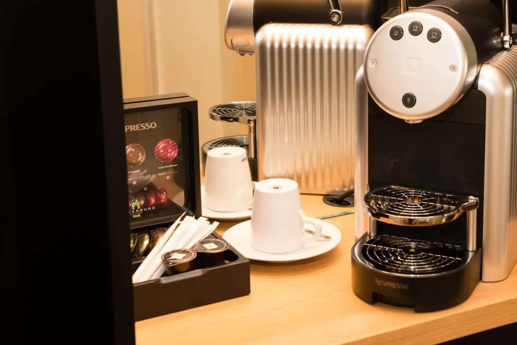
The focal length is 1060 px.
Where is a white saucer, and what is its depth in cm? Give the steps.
Position in the image: (305, 252)
Endpoints: (225, 240), (338, 243)
Size in the image = sqrt((338 - 225)^2 + (243 - 240)^2) = 113 px
Physical size ≈ 12.6 cm
Depth = focal length * physical size / size in the image = 1060 * 12.6 / 113 = 118.2 cm
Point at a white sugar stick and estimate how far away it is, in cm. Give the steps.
Position in the image: (180, 242)
Endpoints: (142, 278), (206, 218)
Size in the image = sqrt((206 - 142)^2 + (278 - 218)^2) = 88 px
Physical size ≈ 9.3 cm
Depth = focal length * physical size / size in the image = 1060 * 9.3 / 88 = 112.0 cm
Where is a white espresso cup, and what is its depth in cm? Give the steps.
Position in the image: (279, 217)
Endpoints: (272, 178), (286, 252)
Size in the image = sqrt((286 - 272)^2 + (252 - 178)^2) = 75 px
Physical size ≈ 8.2 cm
Depth = focal length * physical size / size in the image = 1060 * 8.2 / 75 = 115.9 cm
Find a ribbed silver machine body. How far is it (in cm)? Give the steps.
Position in the image: (499, 158)
Endpoints: (482, 279), (499, 52)
Size in the image = sqrt((499 - 482)^2 + (279 - 52)^2) = 228 px
Physical size ≈ 23.8 cm
Depth = focal length * physical size / size in the image = 1060 * 23.8 / 228 = 110.6 cm
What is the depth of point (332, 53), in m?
1.327
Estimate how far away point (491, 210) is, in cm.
109.5
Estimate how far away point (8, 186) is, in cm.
87.7
